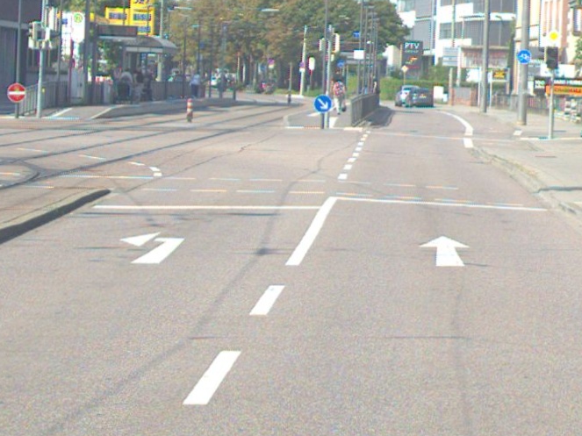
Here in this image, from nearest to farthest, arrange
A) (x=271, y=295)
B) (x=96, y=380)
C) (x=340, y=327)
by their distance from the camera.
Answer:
(x=96, y=380), (x=340, y=327), (x=271, y=295)

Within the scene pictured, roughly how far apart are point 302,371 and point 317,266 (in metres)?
9.97

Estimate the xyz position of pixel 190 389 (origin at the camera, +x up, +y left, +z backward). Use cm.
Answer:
(-89, 53, -1579)

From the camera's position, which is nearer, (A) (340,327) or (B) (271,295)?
(A) (340,327)

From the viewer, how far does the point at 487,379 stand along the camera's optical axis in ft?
53.8

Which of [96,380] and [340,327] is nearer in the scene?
[96,380]

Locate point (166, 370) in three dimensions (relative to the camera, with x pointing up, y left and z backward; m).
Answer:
(-0.84, 0.69, -16.77)

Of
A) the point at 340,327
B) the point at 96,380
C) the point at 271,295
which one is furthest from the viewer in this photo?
the point at 271,295

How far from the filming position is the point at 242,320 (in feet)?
66.9

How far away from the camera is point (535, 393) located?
15668 mm

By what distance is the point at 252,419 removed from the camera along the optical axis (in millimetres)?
14385

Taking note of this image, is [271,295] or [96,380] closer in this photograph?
[96,380]

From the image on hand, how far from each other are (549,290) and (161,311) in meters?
3.58

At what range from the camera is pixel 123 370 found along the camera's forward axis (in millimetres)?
16737

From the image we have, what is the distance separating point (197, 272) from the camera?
2546 centimetres

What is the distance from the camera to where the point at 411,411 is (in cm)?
1465

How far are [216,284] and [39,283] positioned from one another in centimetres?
140

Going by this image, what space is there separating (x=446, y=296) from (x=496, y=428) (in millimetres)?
8726

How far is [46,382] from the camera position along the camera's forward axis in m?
16.1

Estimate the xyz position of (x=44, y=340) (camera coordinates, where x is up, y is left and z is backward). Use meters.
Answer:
(-0.75, 1.52, -18.67)

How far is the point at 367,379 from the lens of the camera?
53.9 feet

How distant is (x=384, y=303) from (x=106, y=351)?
174 inches

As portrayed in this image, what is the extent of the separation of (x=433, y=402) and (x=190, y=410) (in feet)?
4.07
